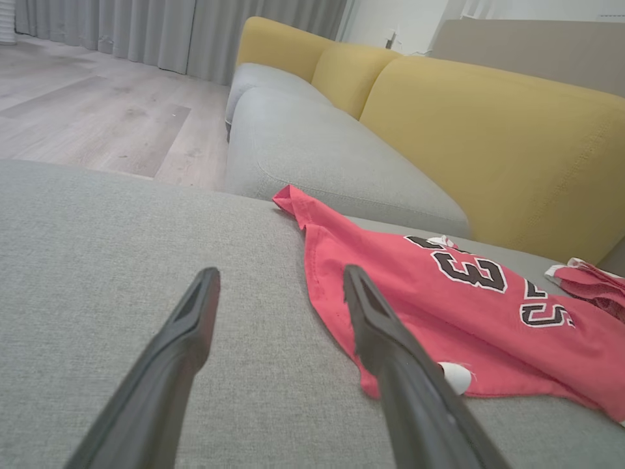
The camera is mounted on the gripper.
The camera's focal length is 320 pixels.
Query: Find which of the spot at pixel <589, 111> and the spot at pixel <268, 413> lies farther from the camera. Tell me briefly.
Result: That's the spot at pixel <589, 111>.
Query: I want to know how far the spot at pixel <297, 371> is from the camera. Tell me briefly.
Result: That's 211 millimetres.
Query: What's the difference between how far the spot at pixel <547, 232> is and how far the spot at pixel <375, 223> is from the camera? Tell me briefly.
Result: Close to 229 millimetres.
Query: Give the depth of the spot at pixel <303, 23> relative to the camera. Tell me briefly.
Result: Roughly 3424 millimetres.
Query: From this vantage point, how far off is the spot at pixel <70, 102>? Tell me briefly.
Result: Its depth is about 1597 millimetres.
